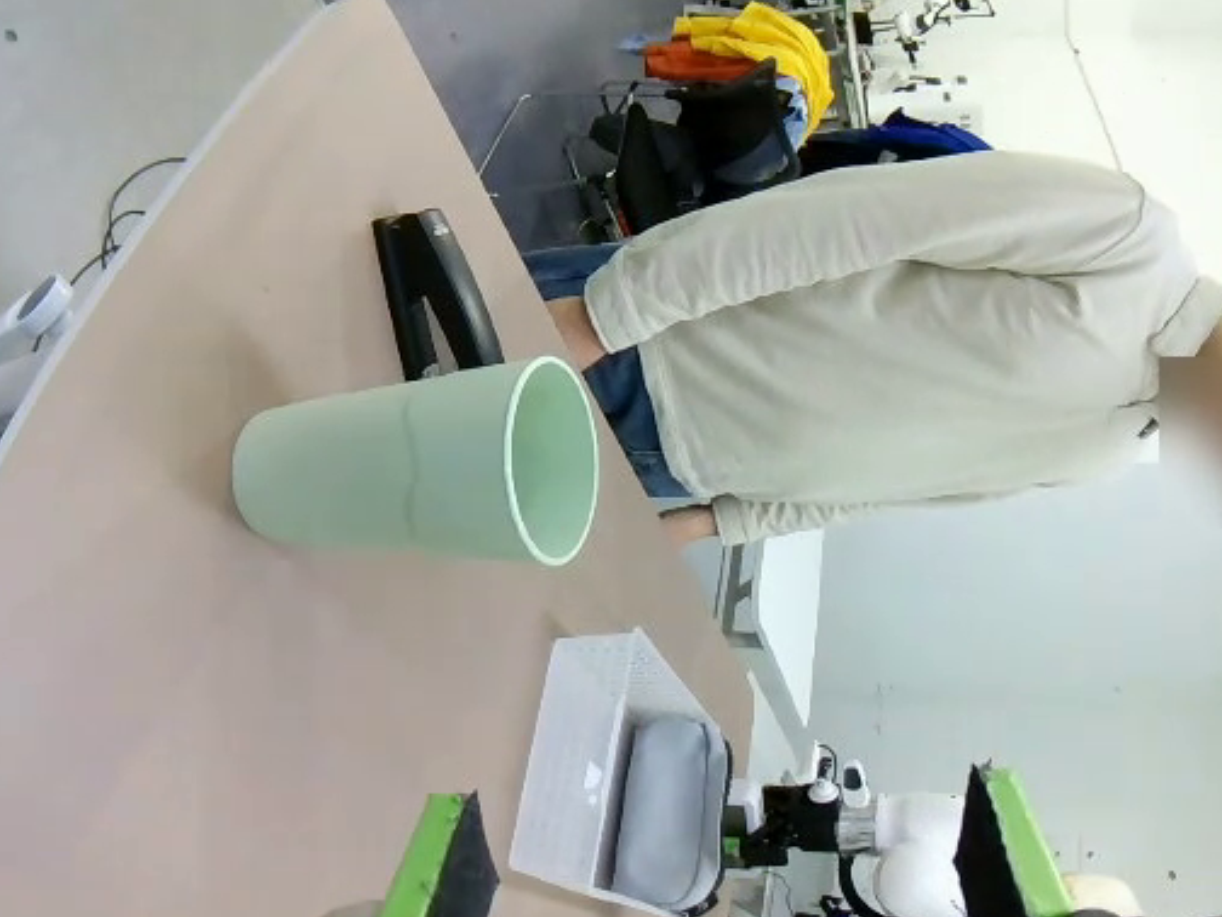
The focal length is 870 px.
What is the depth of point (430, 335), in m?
0.515
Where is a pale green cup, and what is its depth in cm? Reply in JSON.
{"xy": [471, 462], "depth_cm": 32.5}
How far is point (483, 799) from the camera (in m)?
0.605
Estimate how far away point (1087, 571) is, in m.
3.327
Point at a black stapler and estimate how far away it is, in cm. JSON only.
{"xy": [423, 260], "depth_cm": 47.8}
